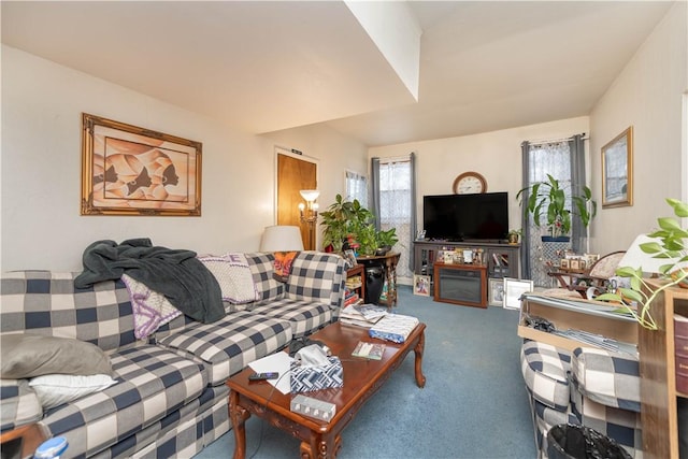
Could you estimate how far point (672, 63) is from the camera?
1903mm

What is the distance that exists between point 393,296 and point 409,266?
3.91 feet

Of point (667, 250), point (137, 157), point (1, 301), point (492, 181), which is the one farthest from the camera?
point (492, 181)

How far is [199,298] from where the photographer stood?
77.6 inches

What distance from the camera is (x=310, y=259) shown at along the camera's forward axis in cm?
278

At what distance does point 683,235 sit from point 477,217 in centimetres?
361

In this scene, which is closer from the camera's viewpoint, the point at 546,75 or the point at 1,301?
the point at 1,301

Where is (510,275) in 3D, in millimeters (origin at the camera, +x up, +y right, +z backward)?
(-672, 2414, -4082)

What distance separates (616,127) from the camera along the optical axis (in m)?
2.89

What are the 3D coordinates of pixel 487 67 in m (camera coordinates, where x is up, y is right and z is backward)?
(1.50, 1.33, -2.60)

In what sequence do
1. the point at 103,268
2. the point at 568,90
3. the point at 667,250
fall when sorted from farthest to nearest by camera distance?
1. the point at 568,90
2. the point at 103,268
3. the point at 667,250

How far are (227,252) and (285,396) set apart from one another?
187 cm

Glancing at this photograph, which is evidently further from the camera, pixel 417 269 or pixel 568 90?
pixel 417 269

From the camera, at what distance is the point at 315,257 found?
2.78 metres

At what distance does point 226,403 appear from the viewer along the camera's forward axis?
160 centimetres

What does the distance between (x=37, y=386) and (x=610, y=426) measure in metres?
2.25

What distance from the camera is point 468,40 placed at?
2193 mm

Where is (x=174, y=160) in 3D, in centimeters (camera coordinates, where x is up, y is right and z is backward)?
(57, -139, -231)

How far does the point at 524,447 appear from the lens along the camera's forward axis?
57.5 inches

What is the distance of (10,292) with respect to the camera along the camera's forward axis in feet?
4.59

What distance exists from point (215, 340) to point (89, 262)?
89cm

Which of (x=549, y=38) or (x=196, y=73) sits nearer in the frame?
(x=196, y=73)

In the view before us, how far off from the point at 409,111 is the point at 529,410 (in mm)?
3277
